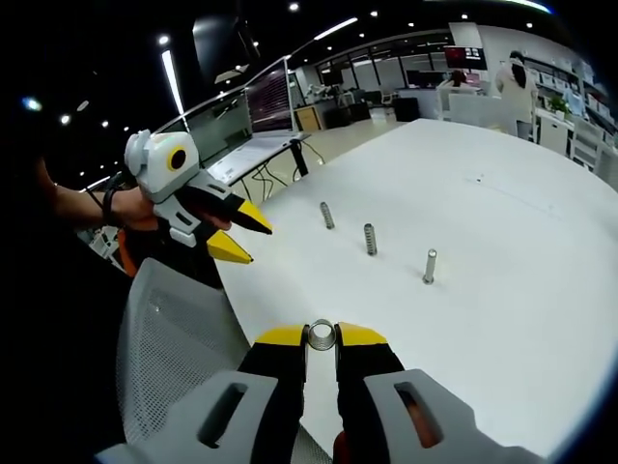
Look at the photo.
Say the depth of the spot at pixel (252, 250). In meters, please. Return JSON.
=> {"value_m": 0.440}
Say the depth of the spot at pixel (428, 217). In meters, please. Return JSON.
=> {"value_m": 0.345}
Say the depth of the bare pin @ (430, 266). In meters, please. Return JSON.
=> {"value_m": 0.231}
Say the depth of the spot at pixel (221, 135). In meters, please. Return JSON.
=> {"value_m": 4.912}
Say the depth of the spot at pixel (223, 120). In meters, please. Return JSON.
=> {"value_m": 4.748}
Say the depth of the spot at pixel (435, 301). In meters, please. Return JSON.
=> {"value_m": 0.228}
